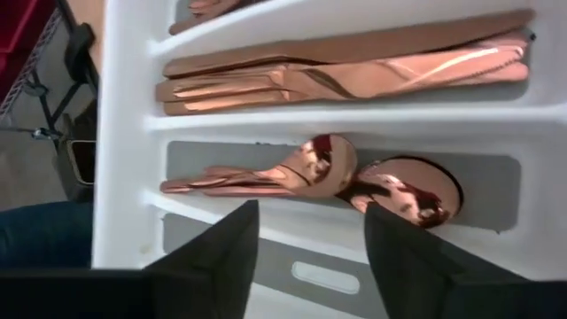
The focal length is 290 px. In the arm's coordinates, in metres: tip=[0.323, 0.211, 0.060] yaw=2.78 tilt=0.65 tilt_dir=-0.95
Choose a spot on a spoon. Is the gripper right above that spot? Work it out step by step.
Spoon: at (314, 173)
Where the gripper would land: (350, 196)
Gap right in the picture ~ -0.015 m
Gap up in the picture ~ 0.011 m
Picture right, in the arm's axes = (cos(yaw), sin(yaw)) = (cos(2.78), sin(2.78)) = (-0.935, 0.354)
Picture up, in the arm's axes = (-sin(yaw), cos(yaw)) = (-0.354, -0.935)
Move = gap right * picture right + gap up * picture up = -0.015 * (-0.935, 0.354) + 0.011 * (-0.354, -0.935) = (0.010, -0.016) m
Target = tip + move = (0.323, 0.211) + (0.010, -0.016) = (0.333, 0.195) m
Distance to move = sqrt(0.010**2 + (-0.016)**2) = 0.019 m
Lined up (within 0.02 m)? 0.019 < 0.02, so yes
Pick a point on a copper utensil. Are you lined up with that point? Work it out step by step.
Copper utensil: at (368, 45)
Where the gripper would land: (350, 196)
Gap right in the picture ~ 0.005 m
Gap up in the picture ~ 0.079 m
Picture right, in the arm's axes = (cos(yaw), sin(yaw)) = (cos(2.78), sin(2.78)) = (-0.935, 0.354)
Picture up, in the arm's axes = (-sin(yaw), cos(yaw)) = (-0.354, -0.935)
Move = gap right * picture right + gap up * picture up = 0.005 * (-0.935, 0.354) + 0.079 * (-0.354, -0.935) = (-0.033, -0.072) m
Target = tip + move = (0.323, 0.211) + (-0.033, -0.072) = (0.290, 0.139) m
Distance to move = sqrt((-0.033)**2 + (-0.072)**2) = 0.079 m
Lined up (within 0.02 m)? 0.079 >= 0.02, so no
